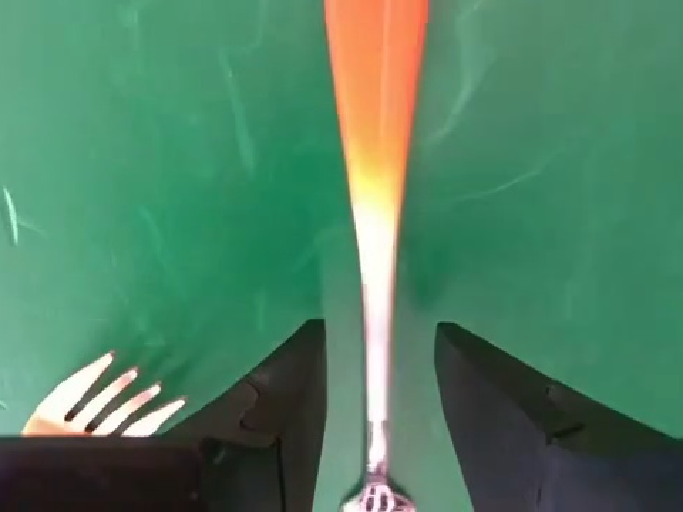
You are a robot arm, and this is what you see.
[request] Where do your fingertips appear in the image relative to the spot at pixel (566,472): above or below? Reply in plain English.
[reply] In the image, the fingertips are above the spot at pixel (566,472).
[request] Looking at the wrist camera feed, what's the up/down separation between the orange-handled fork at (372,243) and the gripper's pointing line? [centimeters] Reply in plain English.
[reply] Shift 2.3 cm up to line up.
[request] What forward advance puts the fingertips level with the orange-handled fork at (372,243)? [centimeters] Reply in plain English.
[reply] 0.5 cm from the fingertips.
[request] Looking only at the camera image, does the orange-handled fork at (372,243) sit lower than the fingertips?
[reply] No.
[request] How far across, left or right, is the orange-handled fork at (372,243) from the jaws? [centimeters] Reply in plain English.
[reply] About 0.3 cm to the left.
